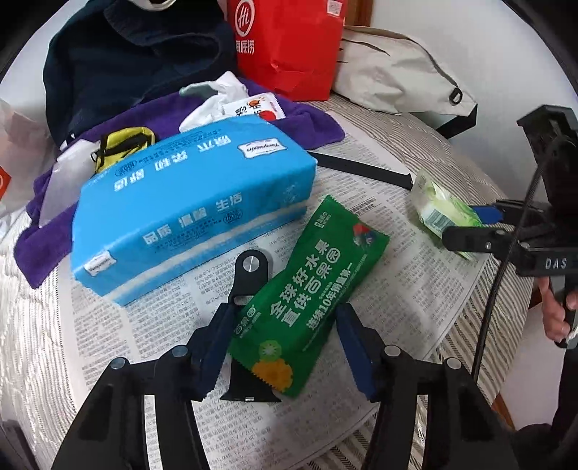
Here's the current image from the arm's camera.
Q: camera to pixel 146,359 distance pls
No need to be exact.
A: 11 cm
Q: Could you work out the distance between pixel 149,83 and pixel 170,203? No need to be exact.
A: 36 cm
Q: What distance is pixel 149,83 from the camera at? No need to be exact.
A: 25 cm
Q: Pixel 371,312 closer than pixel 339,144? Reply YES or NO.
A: YES
